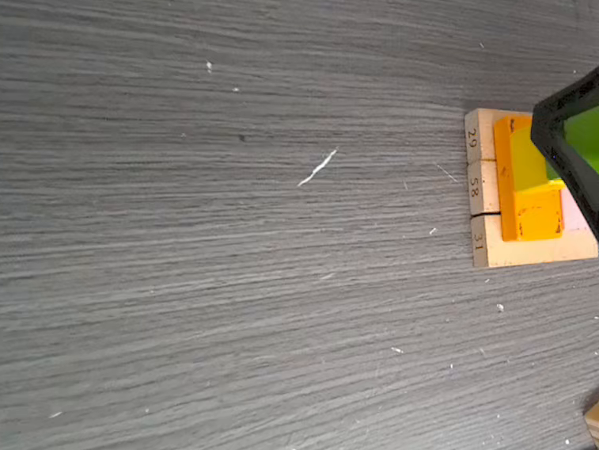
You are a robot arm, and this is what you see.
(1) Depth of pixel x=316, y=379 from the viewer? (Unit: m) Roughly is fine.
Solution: 0.24 metres.
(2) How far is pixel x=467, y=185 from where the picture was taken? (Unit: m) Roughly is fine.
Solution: 0.27 metres.
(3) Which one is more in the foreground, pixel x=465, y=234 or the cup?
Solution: Not found.
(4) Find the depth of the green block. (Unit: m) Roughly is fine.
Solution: 0.18 metres.
